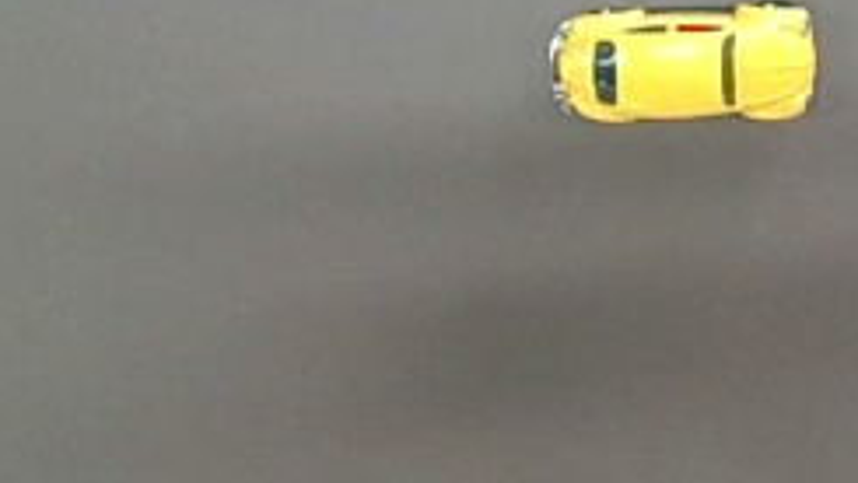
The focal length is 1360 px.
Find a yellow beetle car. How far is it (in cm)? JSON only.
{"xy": [698, 57], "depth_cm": 54.8}
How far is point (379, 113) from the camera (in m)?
0.588
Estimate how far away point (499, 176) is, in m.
0.592
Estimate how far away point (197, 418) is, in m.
0.611
